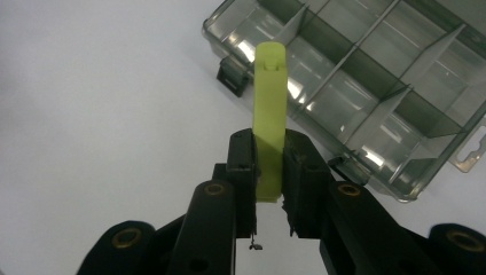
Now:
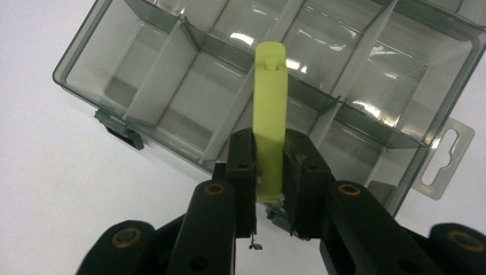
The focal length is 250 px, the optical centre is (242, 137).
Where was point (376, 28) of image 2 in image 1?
[441, 44]
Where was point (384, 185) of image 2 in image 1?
[425, 159]
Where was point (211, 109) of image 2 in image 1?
[297, 81]
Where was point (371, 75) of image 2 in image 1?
[424, 83]
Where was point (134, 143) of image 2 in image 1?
[239, 90]
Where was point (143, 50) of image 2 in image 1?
[253, 26]
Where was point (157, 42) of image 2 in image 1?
[265, 23]
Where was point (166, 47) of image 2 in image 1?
[291, 23]
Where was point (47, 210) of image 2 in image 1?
[148, 130]
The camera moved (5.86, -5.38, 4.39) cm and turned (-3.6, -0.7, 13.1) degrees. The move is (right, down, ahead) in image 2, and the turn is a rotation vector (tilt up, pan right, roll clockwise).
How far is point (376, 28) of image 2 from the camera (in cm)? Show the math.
Match in image 1: (441, 44)
Lens distortion: small
Corrected for the turn = (441, 44) rotated by (3.6, 0.7, -13.1) degrees = (423, -21)
Shift in y = -21 - 28 = -49 px
Pixels from centre = -21 - 137 = -158 px
Depth = (focal length * move down - pixels from centre * move ahead) / shift = (250 * (-5.38) - (-158) * 4.39) / (-49) = (-1345 - (-693.62)) / (-49) = -651.38 / (-49) = 13.3 cm
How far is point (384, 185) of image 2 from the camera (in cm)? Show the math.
Match in image 1: (425, 159)
Lens distortion: small
Corrected for the turn = (425, 159) rotated by (3.6, 0.7, -13.1) degrees = (428, 101)
Shift in y = 101 - 185 = -84 px
Pixels from centre = 101 - 137 = -36 px
Depth = (focal length * move down - pixels from centre * move ahead) / shift = (250 * (-5.38) - (-36) * 4.39) / (-84) = (-1345 - (-158.04)) / (-84) = -1186.96 / (-84) = 14.1 cm
